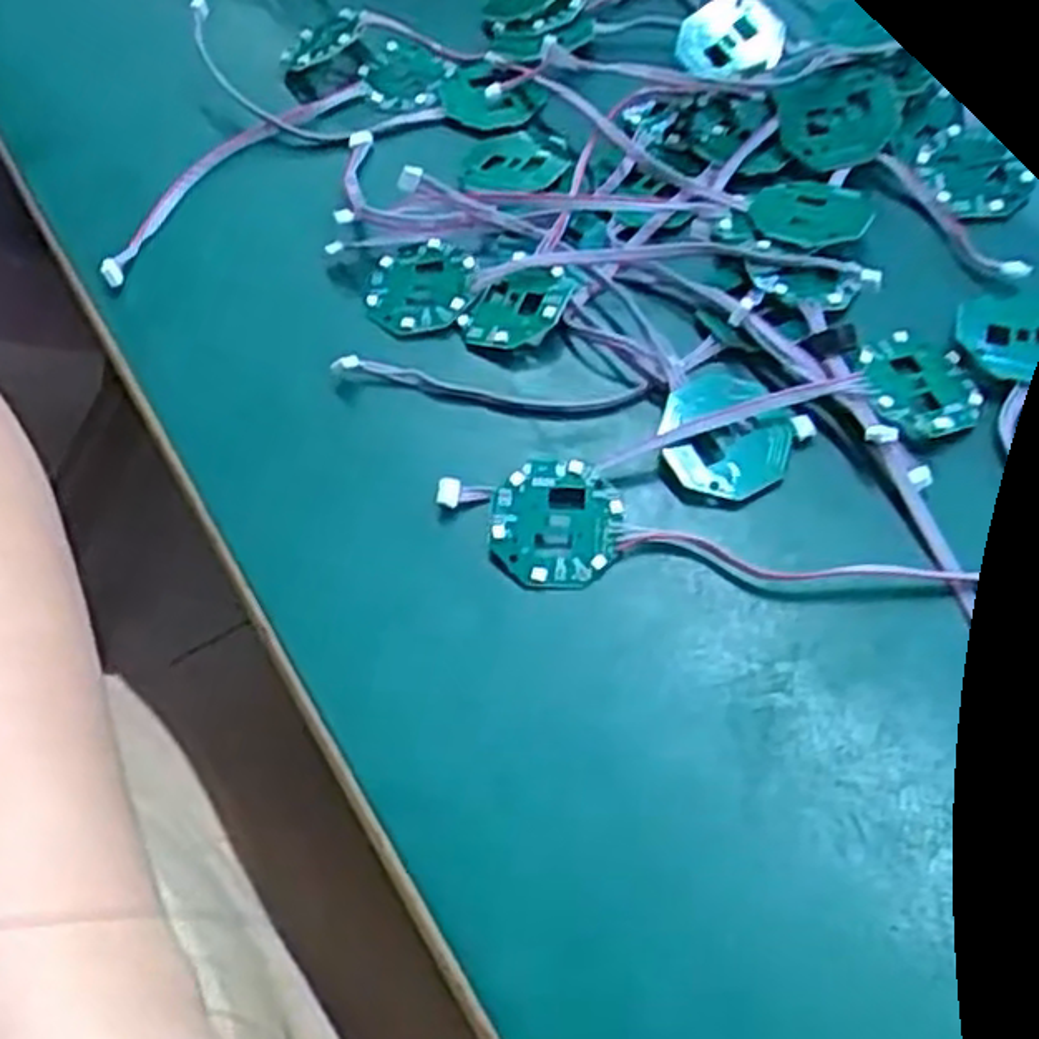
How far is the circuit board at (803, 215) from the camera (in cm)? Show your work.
Endpoints: (749, 201), (868, 229)
Real span: about 3.7 cm
Span in the image = sqrt((868 - 749)^2 + (229 - 201)^2) = 122 px
Focal length: about 1110 px
Depth = focal length * real span / span in the image = 1110 * 3.7 / 122 = 33.7 cm
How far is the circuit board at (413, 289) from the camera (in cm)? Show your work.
Endpoints: (364, 296), (470, 296)
Real span: about 3.2 cm
Span in the image = 470 - 364 = 106 px
Depth = focal length * real span / span in the image = 1110 * 3.2 / 106 = 33.5 cm
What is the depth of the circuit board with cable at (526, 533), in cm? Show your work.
Endpoints: (435, 503), (623, 503)
Real span: about 4.9 cm
Span in the image = 623 - 435 = 188 px
Depth = focal length * real span / span in the image = 1110 * 4.9 / 188 = 28.9 cm
